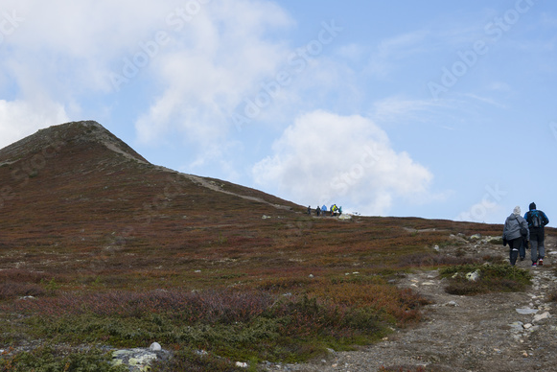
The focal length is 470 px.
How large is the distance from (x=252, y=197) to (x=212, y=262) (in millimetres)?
47183

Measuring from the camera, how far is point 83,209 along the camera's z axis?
59782 mm

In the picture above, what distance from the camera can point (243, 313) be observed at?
13.3 m

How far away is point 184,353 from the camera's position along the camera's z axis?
980 cm

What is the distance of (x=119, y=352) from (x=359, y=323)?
7008 millimetres

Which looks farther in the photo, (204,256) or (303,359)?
(204,256)

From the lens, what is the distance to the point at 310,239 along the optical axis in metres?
40.2

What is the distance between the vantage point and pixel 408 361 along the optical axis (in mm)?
11072

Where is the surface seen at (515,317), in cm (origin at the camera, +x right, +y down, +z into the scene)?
(692, 397, 1452)

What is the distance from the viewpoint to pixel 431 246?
3258 cm

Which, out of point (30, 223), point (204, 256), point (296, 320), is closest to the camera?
point (296, 320)

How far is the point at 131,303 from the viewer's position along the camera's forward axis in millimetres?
14111

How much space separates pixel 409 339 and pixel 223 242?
1091 inches

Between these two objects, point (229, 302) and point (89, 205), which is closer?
point (229, 302)

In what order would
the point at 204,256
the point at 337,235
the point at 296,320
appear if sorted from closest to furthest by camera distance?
1. the point at 296,320
2. the point at 204,256
3. the point at 337,235

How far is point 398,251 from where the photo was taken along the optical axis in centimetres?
3180

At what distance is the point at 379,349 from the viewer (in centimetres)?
1210

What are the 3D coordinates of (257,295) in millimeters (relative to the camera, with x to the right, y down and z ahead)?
(-727, 3678, 15290)

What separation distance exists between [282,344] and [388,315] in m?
4.53

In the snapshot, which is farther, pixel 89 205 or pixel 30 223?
pixel 89 205

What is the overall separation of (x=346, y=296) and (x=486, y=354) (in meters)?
5.47

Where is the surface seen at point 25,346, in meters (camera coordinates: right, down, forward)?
(-6.21, 3.95, 10.52)

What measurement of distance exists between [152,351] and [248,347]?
2.54 meters
